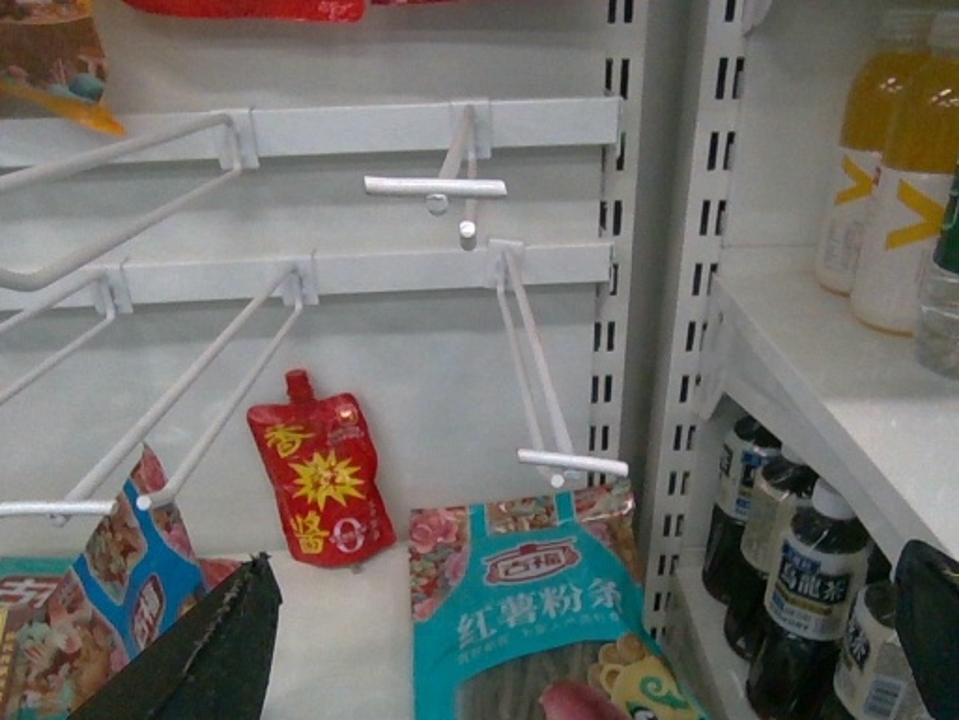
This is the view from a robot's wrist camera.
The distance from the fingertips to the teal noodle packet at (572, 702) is 40 cm.
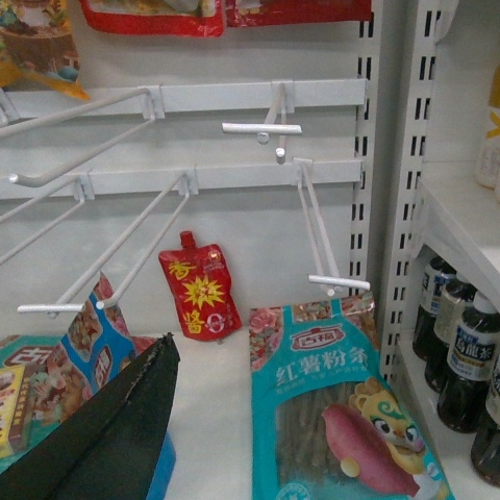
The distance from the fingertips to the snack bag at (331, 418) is 40 cm.
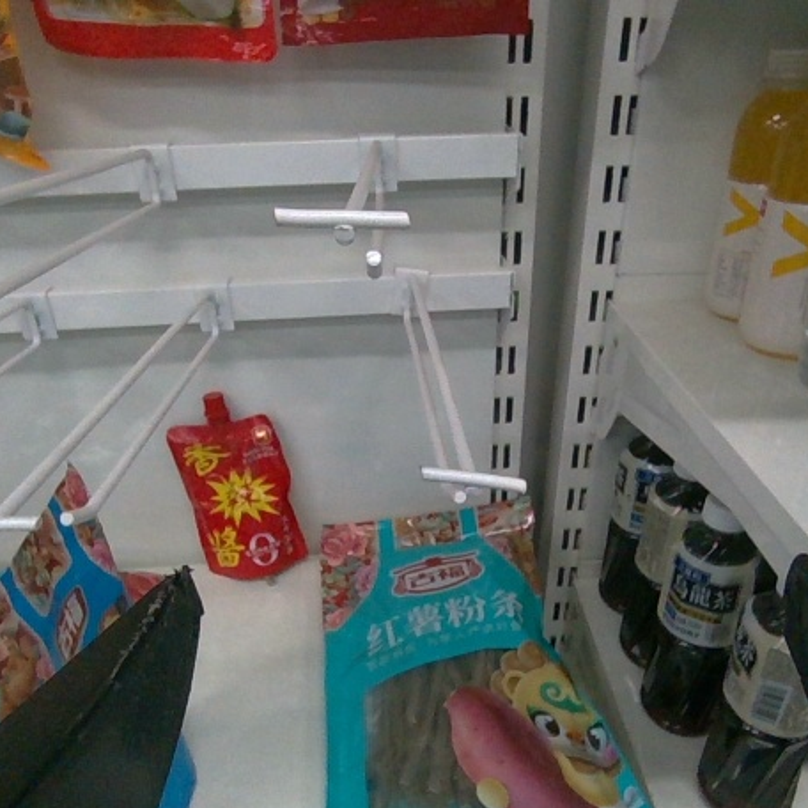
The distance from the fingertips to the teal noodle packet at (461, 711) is 40 cm.
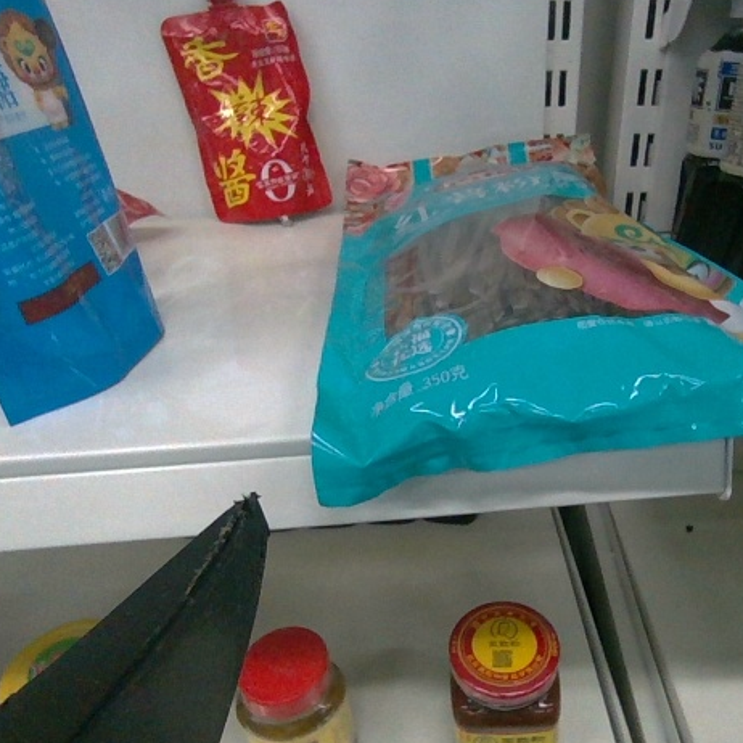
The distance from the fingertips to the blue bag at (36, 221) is 26 cm.
